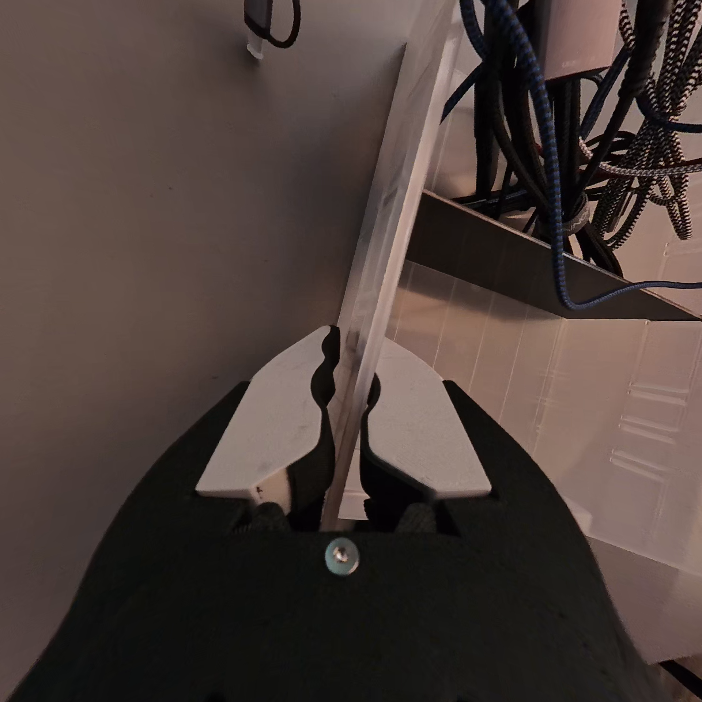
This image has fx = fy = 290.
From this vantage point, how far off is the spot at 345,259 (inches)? 7 inches or so.
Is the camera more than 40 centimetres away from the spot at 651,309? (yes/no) no
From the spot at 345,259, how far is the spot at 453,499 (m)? That's roughly 0.16 metres.
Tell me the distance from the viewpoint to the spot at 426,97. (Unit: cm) 10 centimetres from the camera.
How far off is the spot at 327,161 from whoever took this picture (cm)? 18 centimetres, roughly.
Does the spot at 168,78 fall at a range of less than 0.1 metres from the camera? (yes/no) no
